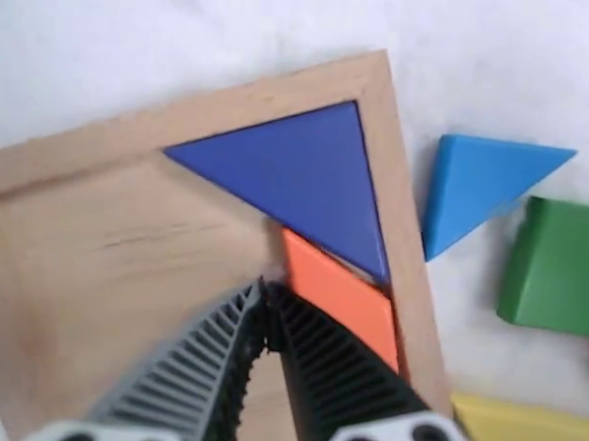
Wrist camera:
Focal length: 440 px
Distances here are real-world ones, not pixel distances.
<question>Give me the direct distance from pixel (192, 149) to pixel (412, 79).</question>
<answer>5.9 cm.</answer>
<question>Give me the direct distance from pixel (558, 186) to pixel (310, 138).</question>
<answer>7.1 cm.</answer>
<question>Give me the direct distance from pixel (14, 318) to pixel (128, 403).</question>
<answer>5.4 cm.</answer>
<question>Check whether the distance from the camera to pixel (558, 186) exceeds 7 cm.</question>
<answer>Yep.</answer>
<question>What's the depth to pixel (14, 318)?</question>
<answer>11.5 cm.</answer>
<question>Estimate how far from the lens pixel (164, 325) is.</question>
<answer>11.9 cm.</answer>
